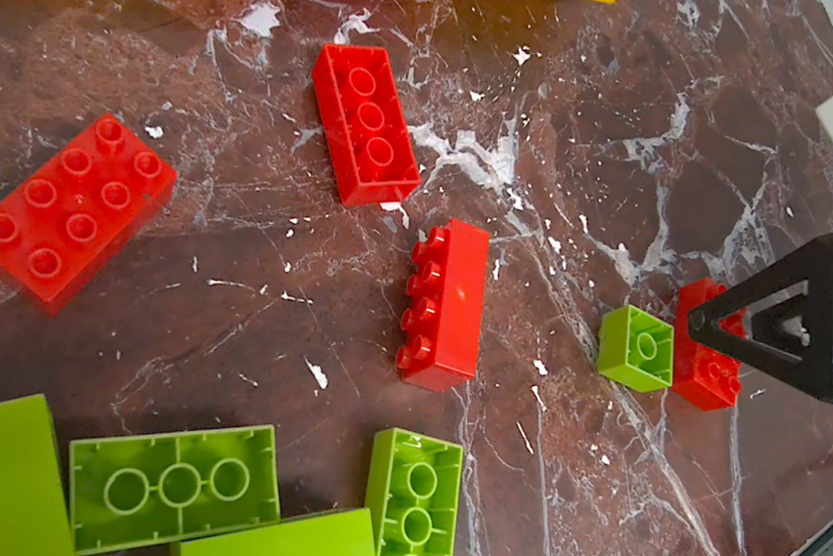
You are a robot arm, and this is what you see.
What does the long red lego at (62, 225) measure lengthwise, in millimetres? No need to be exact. 63
